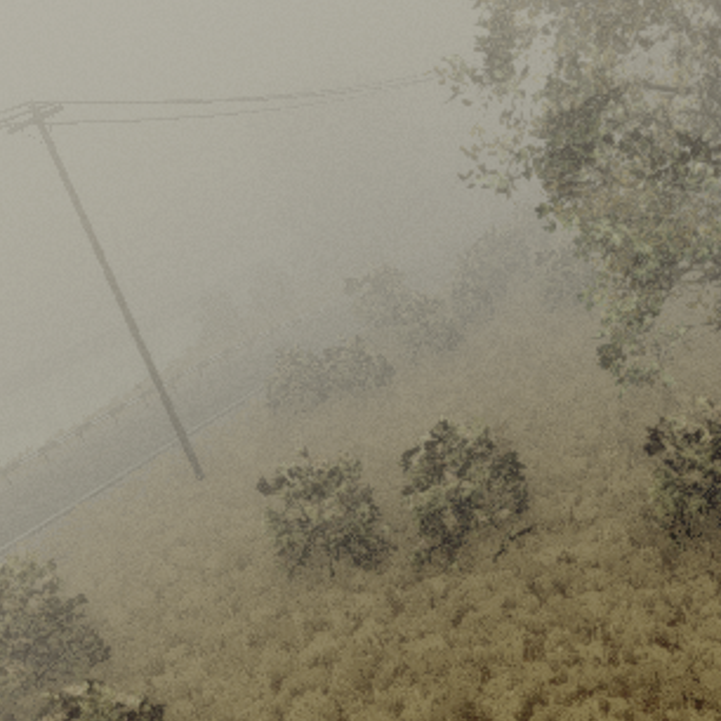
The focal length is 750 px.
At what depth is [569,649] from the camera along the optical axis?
11801 mm

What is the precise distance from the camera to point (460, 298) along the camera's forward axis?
34.7 metres

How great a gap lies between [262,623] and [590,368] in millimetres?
13918

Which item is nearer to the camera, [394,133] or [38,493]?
[38,493]

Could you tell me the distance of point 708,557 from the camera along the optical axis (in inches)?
487

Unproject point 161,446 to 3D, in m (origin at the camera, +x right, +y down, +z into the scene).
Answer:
(-8.22, 3.80, 32.43)

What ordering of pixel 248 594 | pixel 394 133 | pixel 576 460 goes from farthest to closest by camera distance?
pixel 394 133 > pixel 576 460 > pixel 248 594

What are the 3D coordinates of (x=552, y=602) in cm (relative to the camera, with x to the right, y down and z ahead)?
(352, 443, 1303)

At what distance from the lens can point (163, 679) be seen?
14843mm

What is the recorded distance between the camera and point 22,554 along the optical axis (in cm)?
2466

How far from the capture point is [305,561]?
17214 mm

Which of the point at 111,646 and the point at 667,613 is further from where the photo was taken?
the point at 111,646

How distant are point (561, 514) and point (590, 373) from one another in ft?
30.3

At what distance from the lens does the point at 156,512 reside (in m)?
24.3

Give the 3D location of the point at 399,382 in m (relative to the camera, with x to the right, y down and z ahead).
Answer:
(1.56, 1.00, 29.10)

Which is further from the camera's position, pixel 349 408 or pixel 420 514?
pixel 349 408

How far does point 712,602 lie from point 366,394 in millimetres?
19074

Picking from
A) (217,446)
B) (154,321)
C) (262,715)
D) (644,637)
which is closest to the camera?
(644,637)
